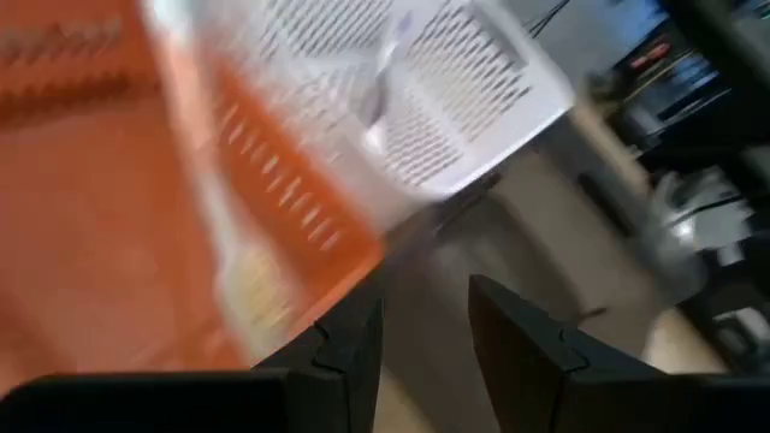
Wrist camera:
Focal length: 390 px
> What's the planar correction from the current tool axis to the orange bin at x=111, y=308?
left by 11.5 centimetres and down by 2.6 centimetres
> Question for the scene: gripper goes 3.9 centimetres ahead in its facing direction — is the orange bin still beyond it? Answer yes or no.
no
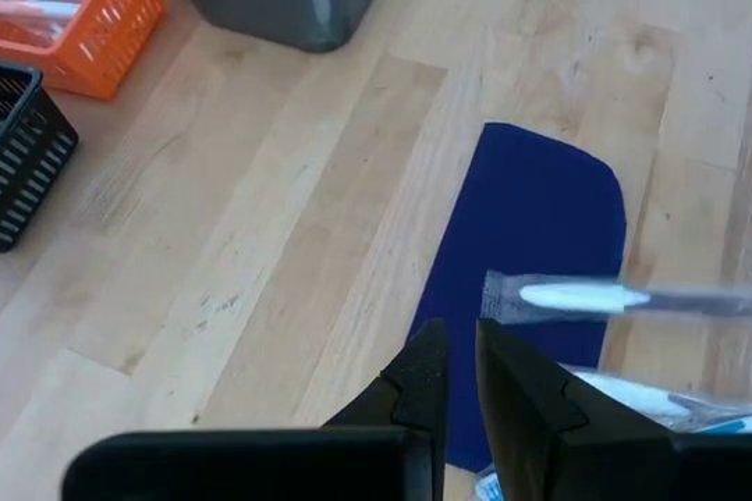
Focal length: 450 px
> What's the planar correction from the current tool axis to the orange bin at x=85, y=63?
left by 21.3 centimetres and up by 7.3 centimetres
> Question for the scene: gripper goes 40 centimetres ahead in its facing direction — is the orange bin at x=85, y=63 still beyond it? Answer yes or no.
no
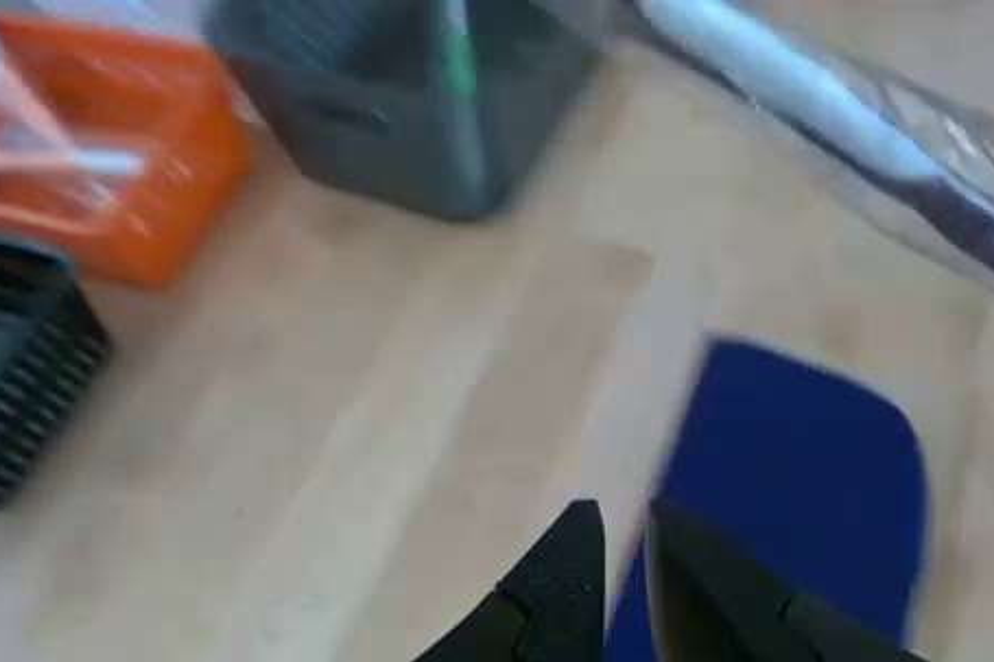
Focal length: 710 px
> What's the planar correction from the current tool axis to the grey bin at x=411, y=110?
left by 6.6 centimetres and up by 6.8 centimetres
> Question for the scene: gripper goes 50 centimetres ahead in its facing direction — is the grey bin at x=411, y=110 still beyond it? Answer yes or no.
no
